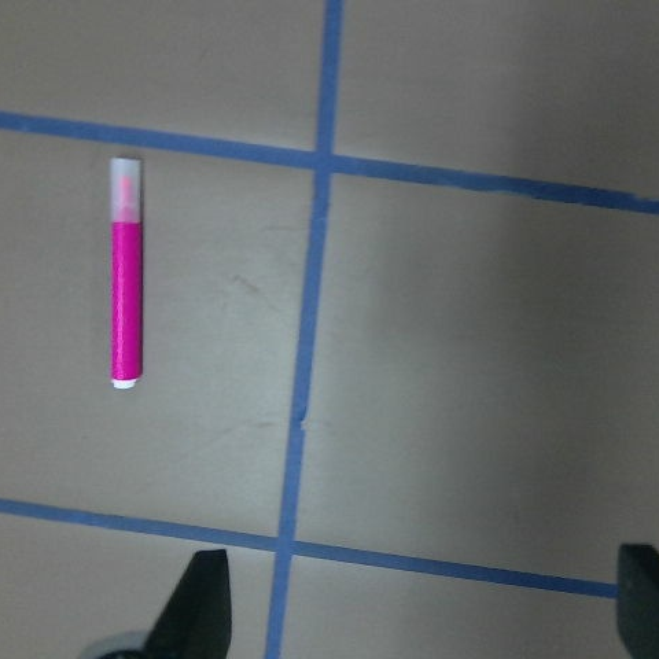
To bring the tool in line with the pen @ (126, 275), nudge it left.
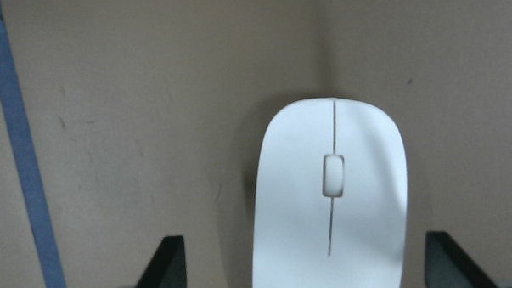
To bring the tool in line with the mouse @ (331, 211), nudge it right.
